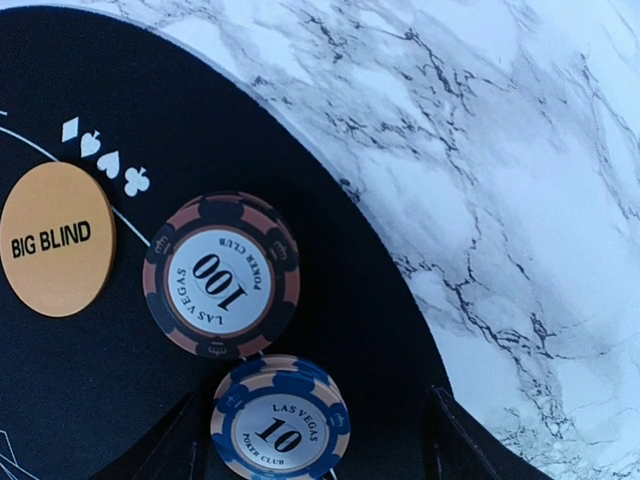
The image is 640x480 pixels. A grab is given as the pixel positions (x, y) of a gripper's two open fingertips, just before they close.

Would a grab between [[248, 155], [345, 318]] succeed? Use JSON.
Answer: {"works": false, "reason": "slips"}

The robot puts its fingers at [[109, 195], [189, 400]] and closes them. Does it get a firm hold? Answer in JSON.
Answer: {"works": false, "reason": "slips"}

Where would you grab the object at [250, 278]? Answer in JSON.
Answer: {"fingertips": [[163, 183], [293, 363]]}

